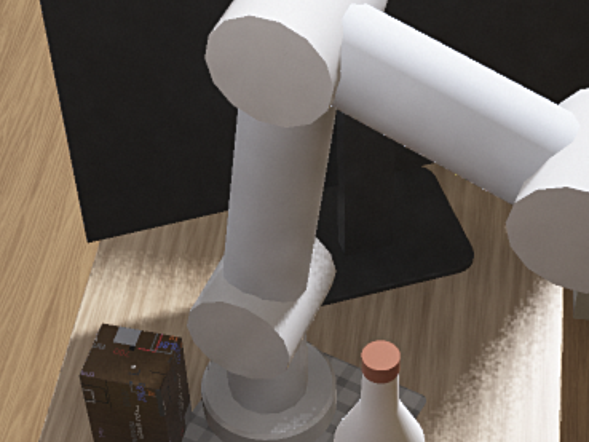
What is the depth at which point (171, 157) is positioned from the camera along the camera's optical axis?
1.488m

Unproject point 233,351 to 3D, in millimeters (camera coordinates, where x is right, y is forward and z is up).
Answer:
(-56, 1365, -121)

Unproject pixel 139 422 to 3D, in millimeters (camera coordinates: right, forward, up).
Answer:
(-149, 1412, -193)

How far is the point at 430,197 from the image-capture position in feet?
5.539

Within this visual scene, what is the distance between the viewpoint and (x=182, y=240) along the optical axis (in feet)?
5.471

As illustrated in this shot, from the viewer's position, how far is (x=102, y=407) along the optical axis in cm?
141.0

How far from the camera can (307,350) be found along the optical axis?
4.941ft

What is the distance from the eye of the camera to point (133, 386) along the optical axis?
1372 mm

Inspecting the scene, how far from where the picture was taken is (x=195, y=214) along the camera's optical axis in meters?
1.554

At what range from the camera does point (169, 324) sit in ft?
5.188

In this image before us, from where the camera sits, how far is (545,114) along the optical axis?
107.4 cm
